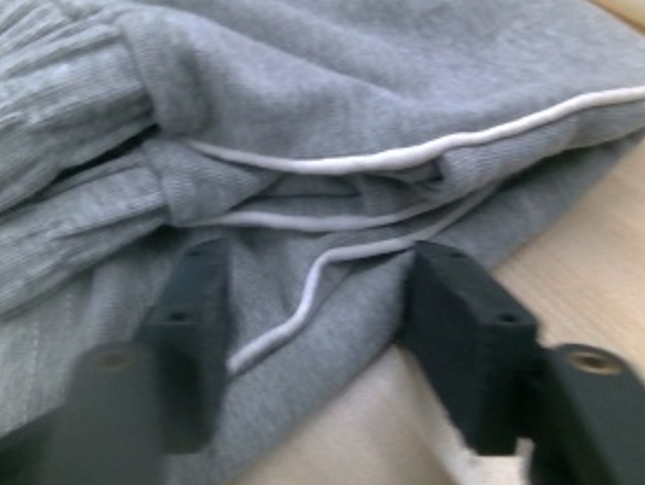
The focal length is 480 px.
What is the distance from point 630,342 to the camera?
0.114 m

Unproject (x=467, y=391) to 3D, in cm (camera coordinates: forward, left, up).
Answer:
(7.3, -2.1, -2.2)

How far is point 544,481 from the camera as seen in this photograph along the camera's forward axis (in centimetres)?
6.7

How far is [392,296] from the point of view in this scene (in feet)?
0.305

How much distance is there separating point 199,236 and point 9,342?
39mm

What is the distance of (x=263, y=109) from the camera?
0.269 feet

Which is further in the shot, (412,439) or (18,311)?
(412,439)

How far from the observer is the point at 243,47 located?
3.42 inches

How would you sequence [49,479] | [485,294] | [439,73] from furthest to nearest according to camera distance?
1. [439,73]
2. [485,294]
3. [49,479]

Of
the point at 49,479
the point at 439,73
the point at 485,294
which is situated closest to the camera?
the point at 49,479

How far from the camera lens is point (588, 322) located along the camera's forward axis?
0.116 m

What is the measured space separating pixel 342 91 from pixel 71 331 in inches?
2.58

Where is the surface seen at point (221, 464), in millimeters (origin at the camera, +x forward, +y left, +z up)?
(79, 17, -37)

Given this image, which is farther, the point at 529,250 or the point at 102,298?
the point at 529,250

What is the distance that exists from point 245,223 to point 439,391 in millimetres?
45

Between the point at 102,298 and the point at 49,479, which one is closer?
the point at 49,479

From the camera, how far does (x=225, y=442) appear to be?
0.261ft

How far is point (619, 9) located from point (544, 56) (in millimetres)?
99

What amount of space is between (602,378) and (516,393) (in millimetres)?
11

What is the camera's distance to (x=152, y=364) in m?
0.062

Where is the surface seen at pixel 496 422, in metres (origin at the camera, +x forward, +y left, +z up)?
(0.072, -0.025, -0.026)

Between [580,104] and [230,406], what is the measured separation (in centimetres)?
8.1

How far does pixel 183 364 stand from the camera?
0.219ft
